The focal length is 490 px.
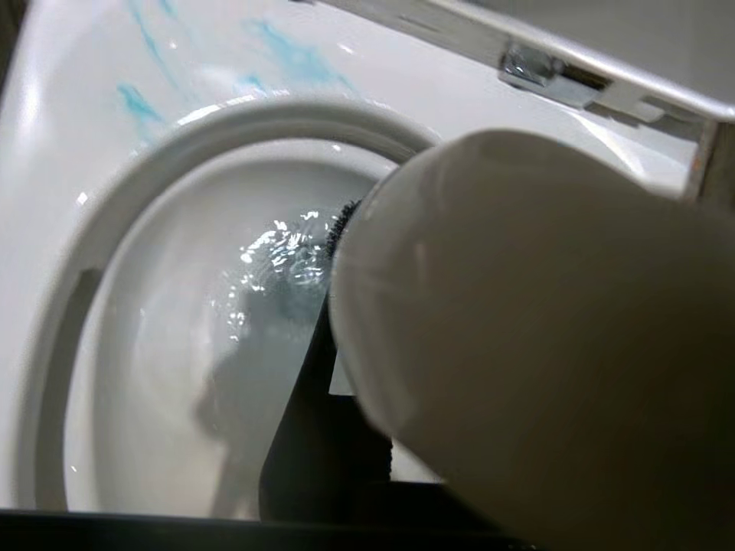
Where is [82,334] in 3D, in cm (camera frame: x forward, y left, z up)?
(31.2, 18.2, -3.8)

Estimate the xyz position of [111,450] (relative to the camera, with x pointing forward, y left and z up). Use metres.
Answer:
(0.336, 0.176, -0.120)

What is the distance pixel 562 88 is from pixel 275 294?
0.932ft

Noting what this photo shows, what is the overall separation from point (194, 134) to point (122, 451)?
0.227 meters

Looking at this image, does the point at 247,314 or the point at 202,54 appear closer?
the point at 202,54

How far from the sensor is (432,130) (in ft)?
0.963

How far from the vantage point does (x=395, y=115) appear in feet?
0.953

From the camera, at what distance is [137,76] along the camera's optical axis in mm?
267

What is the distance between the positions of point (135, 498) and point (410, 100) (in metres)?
0.328

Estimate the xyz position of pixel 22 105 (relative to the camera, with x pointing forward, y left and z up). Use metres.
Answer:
(0.258, 0.183, 0.090)

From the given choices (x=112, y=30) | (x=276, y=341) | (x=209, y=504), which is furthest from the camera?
(x=276, y=341)

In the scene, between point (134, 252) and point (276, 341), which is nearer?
point (134, 252)

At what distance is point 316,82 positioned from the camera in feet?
0.928

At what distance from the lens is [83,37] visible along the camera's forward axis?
0.864ft

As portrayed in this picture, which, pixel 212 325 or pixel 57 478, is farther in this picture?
pixel 212 325

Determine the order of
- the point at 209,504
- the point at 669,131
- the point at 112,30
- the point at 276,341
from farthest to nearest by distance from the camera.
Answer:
the point at 276,341, the point at 209,504, the point at 669,131, the point at 112,30

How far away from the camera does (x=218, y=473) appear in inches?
15.78

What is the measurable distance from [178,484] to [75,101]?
28.1 cm

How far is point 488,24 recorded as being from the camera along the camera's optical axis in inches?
10.03

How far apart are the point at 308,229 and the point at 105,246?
0.171 metres

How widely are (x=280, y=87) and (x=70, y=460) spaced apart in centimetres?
26.2

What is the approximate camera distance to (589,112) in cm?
31.0

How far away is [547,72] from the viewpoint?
0.939 ft
